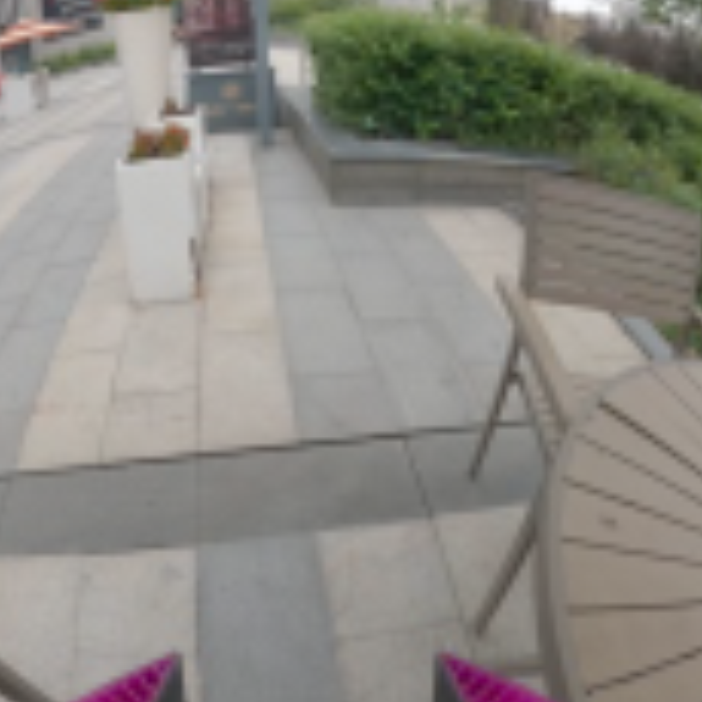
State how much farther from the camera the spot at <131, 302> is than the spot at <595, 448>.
1.66 metres
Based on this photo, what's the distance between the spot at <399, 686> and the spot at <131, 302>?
1.87 metres
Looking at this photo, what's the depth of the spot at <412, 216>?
3.06 metres
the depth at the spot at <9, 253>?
2.66 metres
